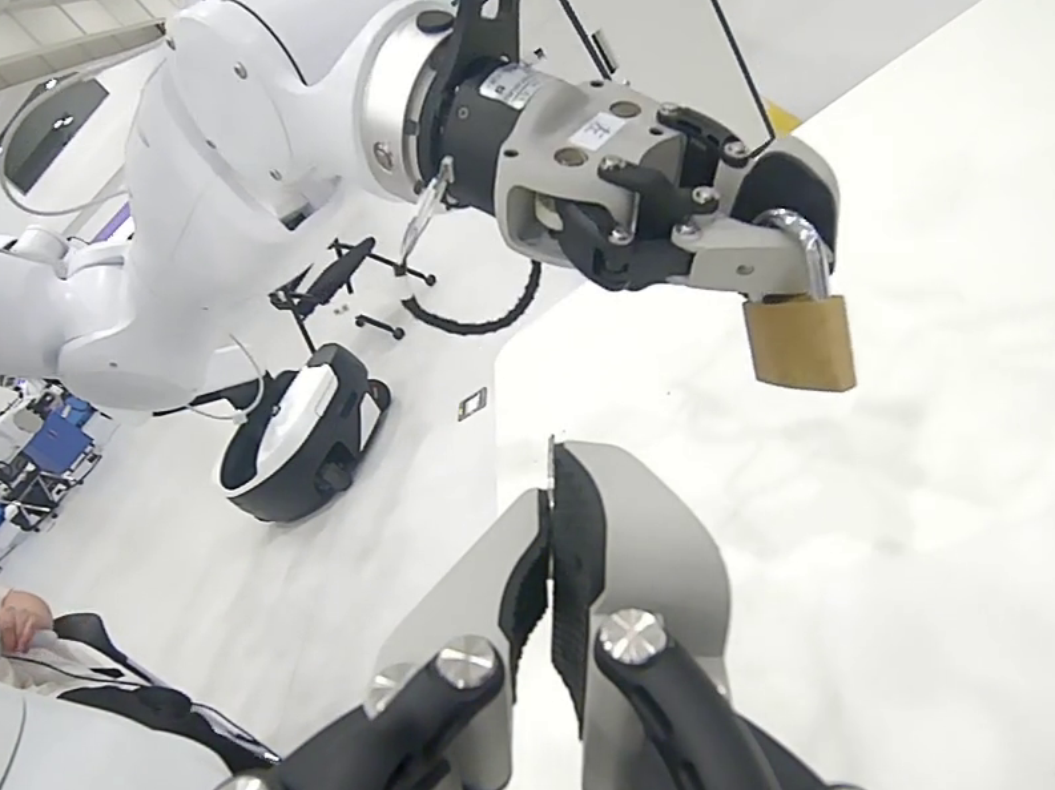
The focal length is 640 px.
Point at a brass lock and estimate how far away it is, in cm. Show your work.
Position in the image: (802, 341)
Endpoints: (743, 310), (838, 296)
Size in pixels = sqrt((838 - 743)^2 + (310 - 296)^2) = 96 px
True size ≈ 3.3 cm
Depth = focal length * true size / size in pixels = 640 * 3.3 / 96 = 22.0 cm
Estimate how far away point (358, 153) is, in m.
0.259
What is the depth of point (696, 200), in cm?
21.7
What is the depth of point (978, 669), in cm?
21.5
